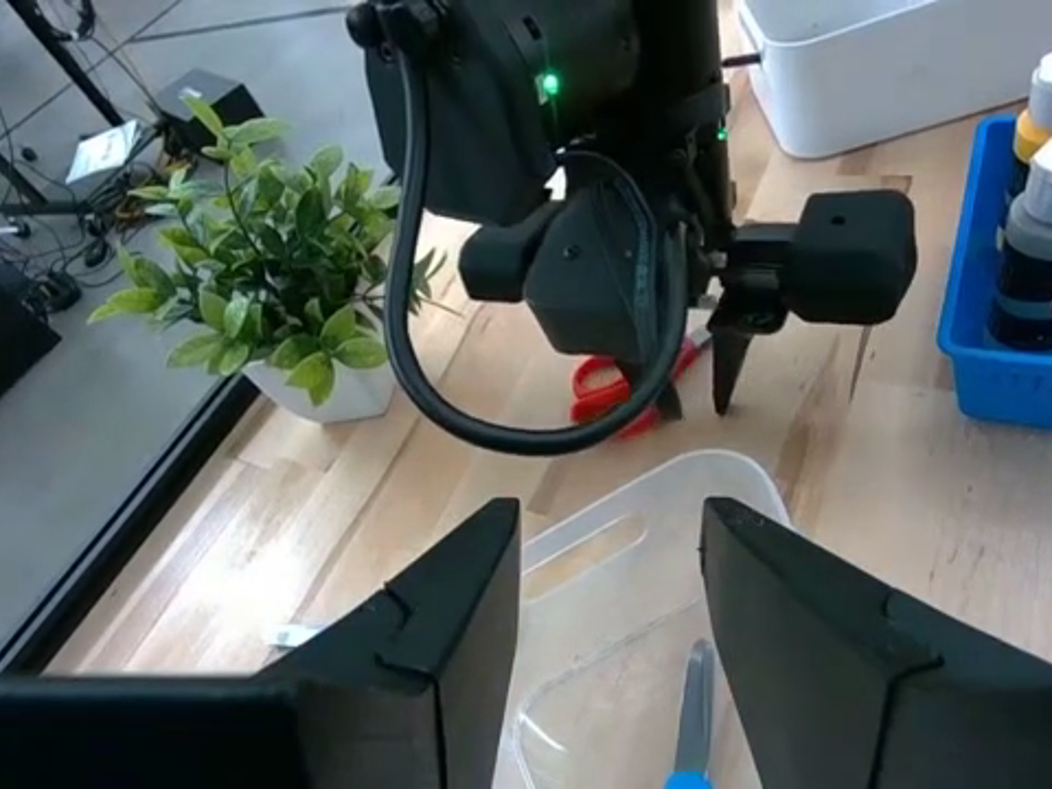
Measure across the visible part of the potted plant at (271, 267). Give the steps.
Actual size ≈ 12.2 cm
Edge pixels: (230, 373), (318, 151)
Size in pixels = √((318 - 230)² + (373 - 151)²) = 239 px
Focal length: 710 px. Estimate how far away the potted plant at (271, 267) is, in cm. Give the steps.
Distance from the camera = focal length × actual size / size in pixels = 710 × 12.2 / 239 = 36.2 cm
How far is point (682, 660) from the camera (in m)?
0.283
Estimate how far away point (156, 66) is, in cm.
380.7
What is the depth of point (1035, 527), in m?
0.272
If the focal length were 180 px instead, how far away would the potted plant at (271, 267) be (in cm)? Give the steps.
Distance from the camera = focal length × actual size / size in pixels = 180 × 12.2 / 239 = 9.2 cm
